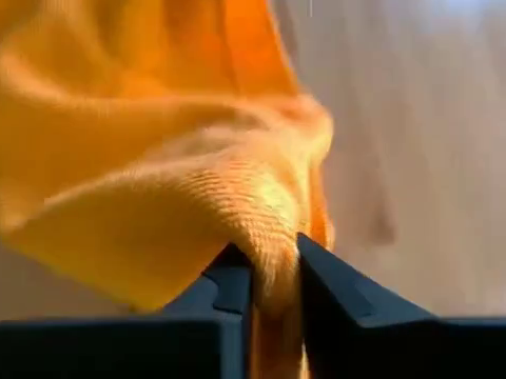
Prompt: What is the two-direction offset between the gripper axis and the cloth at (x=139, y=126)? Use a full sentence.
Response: To point right at the cloth, I need to shift 61mm to the left and 28mm up.

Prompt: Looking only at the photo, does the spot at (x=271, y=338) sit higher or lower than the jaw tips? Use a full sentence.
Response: The spot at (x=271, y=338) is lower in the photo.

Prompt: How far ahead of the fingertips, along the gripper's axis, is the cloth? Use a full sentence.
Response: The axial distance from the jaws to the cloth is 62mm.

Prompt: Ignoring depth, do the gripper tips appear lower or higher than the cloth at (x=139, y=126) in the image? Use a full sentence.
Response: The gripper tips are lower in the image.

